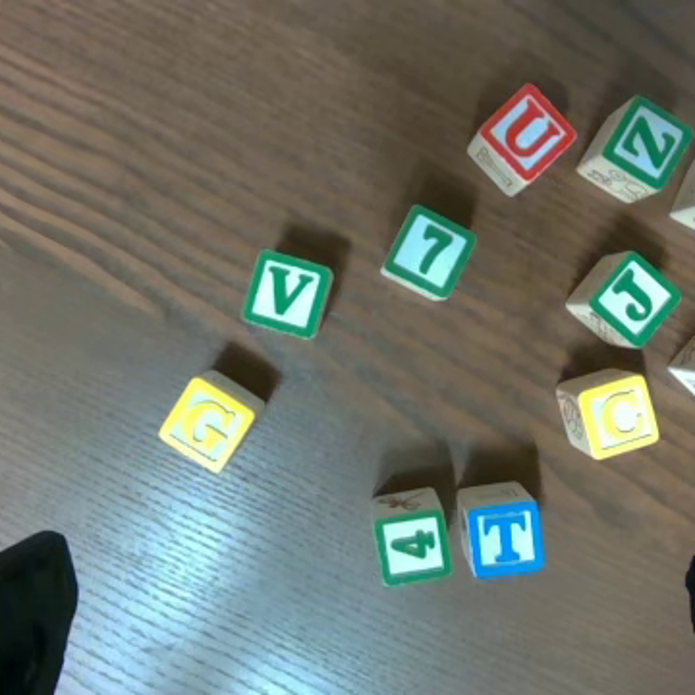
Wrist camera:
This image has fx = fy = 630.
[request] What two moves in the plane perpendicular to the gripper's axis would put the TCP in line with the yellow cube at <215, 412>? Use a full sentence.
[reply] In gripper coordinates, pointing the fingers straight at the yellow cube at <215, 412> calls for a shift of 0.066 m to the left and 0.064 m down.
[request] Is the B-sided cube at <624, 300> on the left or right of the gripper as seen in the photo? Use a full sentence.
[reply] In the photo, the B-sided cube at <624, 300> is found to the right of the gripper.
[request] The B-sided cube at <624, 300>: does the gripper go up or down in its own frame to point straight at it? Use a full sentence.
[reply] In gripper coordinates, pointing straight at the B-sided cube at <624, 300> requires the gripper to move down.
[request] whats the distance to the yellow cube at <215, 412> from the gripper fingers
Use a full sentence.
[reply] The yellow cube at <215, 412> is located 0.175 m from the end effector's fingertips.
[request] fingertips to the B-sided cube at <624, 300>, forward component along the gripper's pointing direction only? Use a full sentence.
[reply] The approach depth from the fingertips to the B-sided cube at <624, 300> is about 0.172 m.
